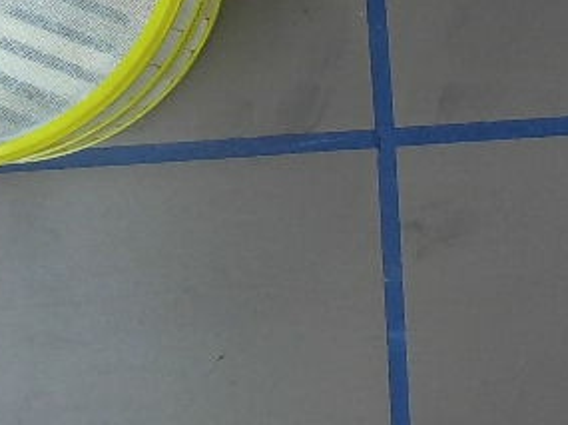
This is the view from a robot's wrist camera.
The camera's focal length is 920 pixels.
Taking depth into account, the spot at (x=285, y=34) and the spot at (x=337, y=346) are 0.16 metres apart.
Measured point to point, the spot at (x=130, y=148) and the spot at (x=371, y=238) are 0.13 metres apart.
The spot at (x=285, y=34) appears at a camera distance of 0.47 metres.
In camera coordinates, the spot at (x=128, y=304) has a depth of 0.49 metres.
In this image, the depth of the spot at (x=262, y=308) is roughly 0.49 metres.
